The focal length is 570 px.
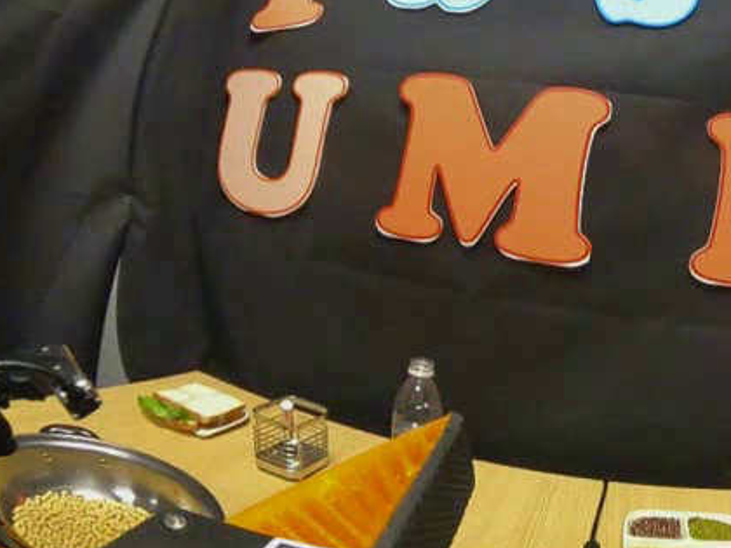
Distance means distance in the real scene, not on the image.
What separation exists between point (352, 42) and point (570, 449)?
77.0 cm

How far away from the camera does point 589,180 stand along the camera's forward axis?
69.1cm

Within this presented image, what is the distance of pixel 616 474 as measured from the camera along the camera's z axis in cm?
71.0

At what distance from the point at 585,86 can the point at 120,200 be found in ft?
3.026

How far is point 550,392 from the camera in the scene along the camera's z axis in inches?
29.17

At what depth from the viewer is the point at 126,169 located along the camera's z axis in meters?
1.103

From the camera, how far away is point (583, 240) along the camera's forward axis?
0.698 metres

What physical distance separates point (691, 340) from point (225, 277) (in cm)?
75.8

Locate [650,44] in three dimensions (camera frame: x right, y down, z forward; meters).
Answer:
(0.361, -0.353, 0.637)

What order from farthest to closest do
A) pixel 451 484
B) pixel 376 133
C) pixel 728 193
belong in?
1. pixel 376 133
2. pixel 728 193
3. pixel 451 484

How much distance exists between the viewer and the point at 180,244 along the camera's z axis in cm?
108.3

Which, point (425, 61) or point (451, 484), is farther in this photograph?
point (425, 61)

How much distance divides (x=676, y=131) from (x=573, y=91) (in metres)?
0.152

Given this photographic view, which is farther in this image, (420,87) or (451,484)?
(420,87)

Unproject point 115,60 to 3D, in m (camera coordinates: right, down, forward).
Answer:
(-0.572, -0.460, 1.049)

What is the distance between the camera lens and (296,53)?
2.978 ft

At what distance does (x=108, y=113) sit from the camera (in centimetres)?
106.2

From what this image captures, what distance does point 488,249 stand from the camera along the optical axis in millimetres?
765

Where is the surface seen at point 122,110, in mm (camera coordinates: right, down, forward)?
(-539, -347, 1078)

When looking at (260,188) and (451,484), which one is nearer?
(451,484)

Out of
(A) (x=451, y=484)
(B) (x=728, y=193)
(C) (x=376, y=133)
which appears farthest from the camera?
(C) (x=376, y=133)

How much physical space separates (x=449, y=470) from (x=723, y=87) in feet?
2.367

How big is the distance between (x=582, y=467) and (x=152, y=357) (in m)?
0.841
